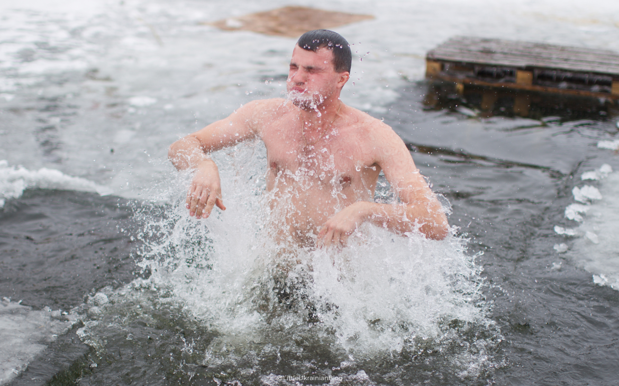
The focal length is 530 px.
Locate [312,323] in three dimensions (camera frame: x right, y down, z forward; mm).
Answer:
(17, 746, 3014)

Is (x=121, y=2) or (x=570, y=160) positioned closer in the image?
(x=570, y=160)

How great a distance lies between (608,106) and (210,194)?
239 inches

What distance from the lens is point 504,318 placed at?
10.3 feet

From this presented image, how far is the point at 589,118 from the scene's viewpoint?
639 cm

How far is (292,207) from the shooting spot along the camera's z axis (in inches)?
124

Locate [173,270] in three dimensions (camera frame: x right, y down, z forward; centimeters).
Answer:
(-91, 52, 353)

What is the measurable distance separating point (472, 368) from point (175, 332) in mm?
1608

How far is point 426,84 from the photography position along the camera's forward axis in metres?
7.64

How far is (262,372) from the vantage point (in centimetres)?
266

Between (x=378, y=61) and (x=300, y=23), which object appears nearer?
(x=378, y=61)

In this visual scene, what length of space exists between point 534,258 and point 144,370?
271 cm

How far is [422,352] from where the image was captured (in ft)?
9.27

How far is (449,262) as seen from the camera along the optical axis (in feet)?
11.1

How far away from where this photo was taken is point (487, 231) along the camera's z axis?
4.11 metres

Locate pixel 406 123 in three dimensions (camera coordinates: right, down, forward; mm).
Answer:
(1154, -831, 6293)

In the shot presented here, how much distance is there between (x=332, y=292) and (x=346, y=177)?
2.22ft

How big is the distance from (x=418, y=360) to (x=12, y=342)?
2.15 m

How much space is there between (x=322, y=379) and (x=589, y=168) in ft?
12.4

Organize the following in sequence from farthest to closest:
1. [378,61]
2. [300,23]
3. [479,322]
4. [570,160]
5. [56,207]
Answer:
1. [300,23]
2. [378,61]
3. [570,160]
4. [56,207]
5. [479,322]

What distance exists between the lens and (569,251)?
3812 millimetres

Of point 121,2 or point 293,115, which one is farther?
point 121,2

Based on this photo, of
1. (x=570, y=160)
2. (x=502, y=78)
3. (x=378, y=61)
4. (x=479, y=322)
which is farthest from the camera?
(x=378, y=61)
